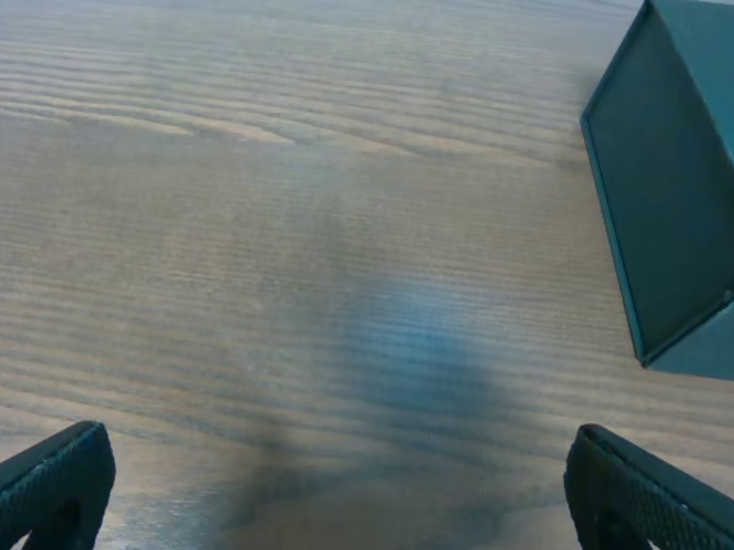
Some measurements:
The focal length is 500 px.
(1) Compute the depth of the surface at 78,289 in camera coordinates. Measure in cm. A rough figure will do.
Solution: 22
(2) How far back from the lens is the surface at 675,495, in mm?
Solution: 69
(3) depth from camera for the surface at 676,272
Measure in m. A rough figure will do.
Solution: 0.22
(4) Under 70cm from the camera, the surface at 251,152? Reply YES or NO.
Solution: YES.
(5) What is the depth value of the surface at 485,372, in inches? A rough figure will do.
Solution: 9
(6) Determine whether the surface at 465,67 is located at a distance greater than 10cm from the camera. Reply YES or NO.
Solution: YES.
